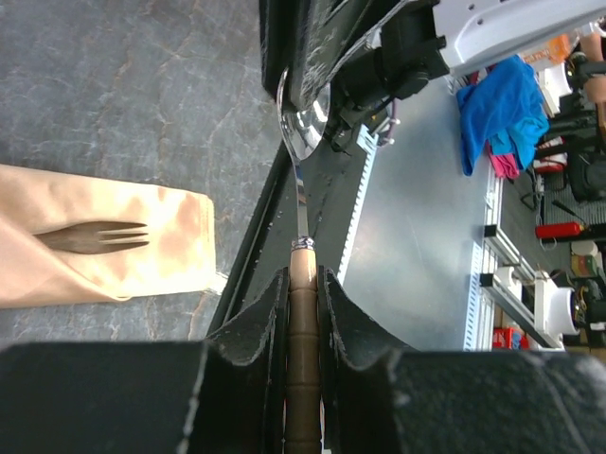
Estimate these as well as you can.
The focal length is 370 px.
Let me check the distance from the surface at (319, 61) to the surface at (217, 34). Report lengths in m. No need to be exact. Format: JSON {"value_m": 0.28}
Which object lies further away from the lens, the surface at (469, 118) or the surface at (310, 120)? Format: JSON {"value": "surface at (469, 118)"}
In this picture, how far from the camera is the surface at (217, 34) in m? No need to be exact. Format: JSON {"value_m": 0.38}
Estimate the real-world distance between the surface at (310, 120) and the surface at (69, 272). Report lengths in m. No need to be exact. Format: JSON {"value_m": 0.19}
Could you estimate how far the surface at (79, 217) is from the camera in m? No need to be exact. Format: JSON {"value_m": 0.26}
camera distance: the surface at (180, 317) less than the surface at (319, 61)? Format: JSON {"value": false}
